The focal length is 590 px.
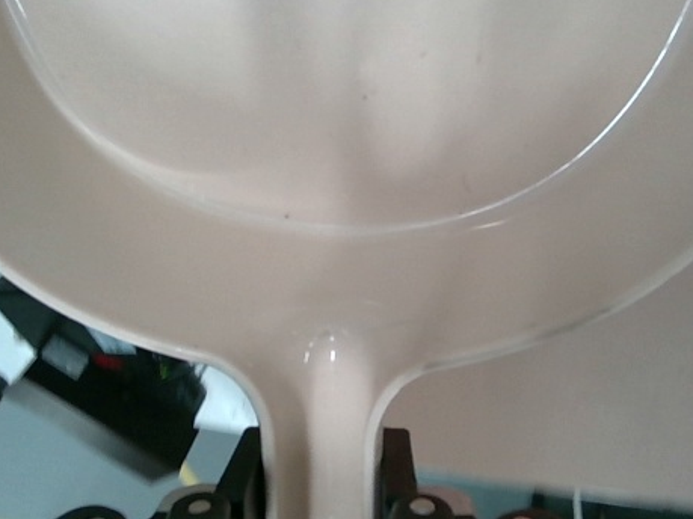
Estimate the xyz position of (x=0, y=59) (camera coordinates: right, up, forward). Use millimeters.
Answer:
(-92, 53, 157)

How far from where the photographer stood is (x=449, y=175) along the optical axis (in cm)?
17.5

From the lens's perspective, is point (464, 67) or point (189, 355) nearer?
point (189, 355)

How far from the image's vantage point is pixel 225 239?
0.173m

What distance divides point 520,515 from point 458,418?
0.604m

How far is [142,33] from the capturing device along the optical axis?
16.7 centimetres

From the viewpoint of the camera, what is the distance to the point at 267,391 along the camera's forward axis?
143mm

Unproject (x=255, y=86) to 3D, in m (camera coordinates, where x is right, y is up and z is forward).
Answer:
(-0.027, 0.051, 0.173)

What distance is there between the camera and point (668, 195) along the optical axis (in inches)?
5.52

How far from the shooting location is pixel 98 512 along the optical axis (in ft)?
0.371

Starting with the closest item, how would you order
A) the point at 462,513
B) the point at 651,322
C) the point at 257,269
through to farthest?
the point at 462,513, the point at 257,269, the point at 651,322

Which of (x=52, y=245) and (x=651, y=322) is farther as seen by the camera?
(x=651, y=322)

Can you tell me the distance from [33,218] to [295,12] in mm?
88

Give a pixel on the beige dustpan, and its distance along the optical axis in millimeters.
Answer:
[357,119], 174 millimeters

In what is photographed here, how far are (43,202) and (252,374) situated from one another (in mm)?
70

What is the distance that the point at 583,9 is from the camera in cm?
15.5

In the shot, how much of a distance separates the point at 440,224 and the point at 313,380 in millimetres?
63

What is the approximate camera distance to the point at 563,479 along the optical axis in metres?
0.714
